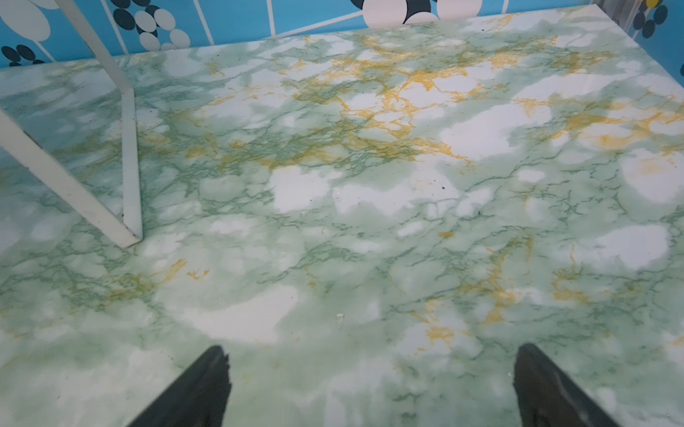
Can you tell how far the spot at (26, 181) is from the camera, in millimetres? 296 millimetres
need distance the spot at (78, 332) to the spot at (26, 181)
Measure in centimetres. 16.6 centimetres
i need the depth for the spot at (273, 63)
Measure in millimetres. 348 millimetres
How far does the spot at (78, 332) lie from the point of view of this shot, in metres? 0.209 metres
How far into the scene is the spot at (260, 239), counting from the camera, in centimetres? 22.3 centimetres
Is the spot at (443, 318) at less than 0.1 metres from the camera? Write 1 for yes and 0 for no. 0
